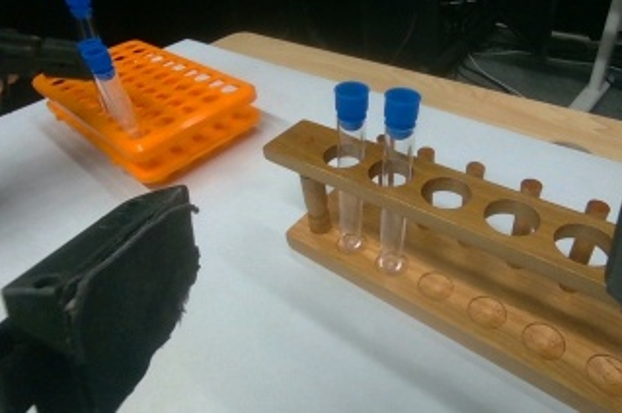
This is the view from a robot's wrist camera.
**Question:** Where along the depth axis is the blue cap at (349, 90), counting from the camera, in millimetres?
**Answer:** 196 millimetres or so.

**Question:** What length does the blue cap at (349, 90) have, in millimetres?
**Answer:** Around 22 millimetres, longest side.

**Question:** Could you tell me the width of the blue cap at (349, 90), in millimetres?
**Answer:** Probably around 14 millimetres.

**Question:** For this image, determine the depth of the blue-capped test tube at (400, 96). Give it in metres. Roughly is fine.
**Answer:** Around 0.19 metres.

